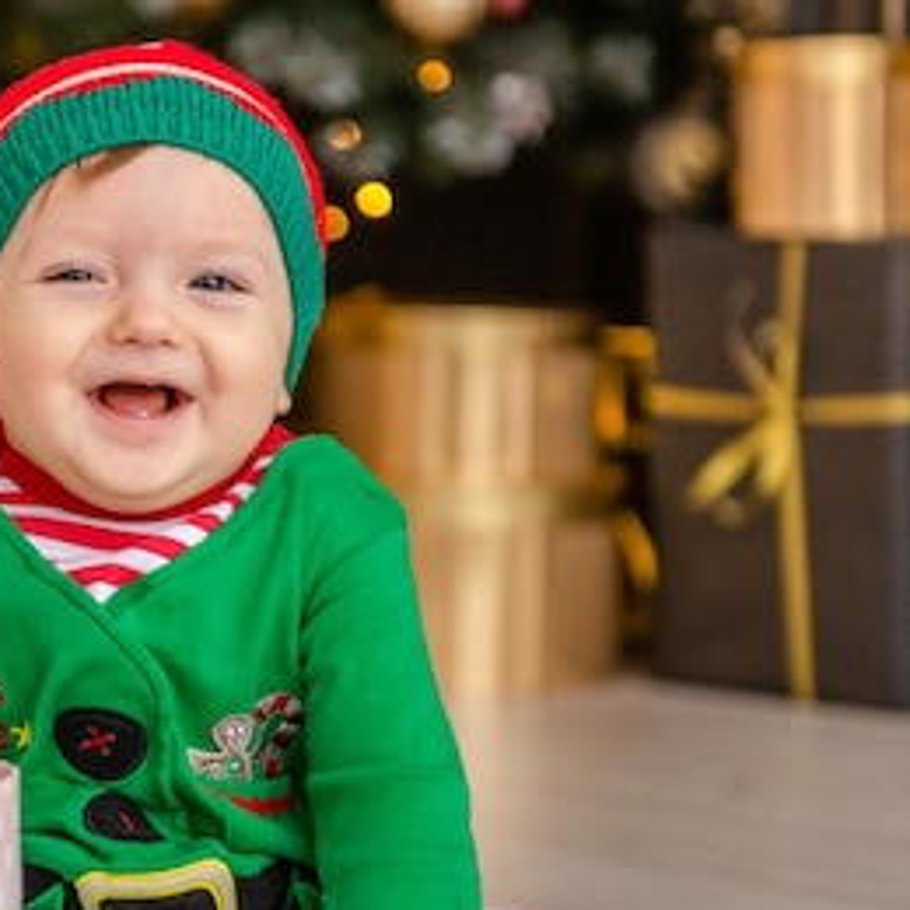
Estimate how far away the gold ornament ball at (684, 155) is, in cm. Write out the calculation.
Edge pixels: (678, 110), (678, 212)
Actual size ≈ 10.0 cm
Size in pixels = 212 − 110 = 102 px
Focal length ≈ 2880 px
Distance from the camera = focal length × actual size / size in pixels = 2880 × 10.0 / 102 = 282.4 cm
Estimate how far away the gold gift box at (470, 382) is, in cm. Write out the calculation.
Edge pixels: (309, 390), (596, 390)
Actual size ≈ 28.3 cm
Size in pixels = 596 − 309 = 287 px
Distance from the camera = focal length × actual size / size in pixels = 2880 × 28.3 / 287 = 284.0 cm
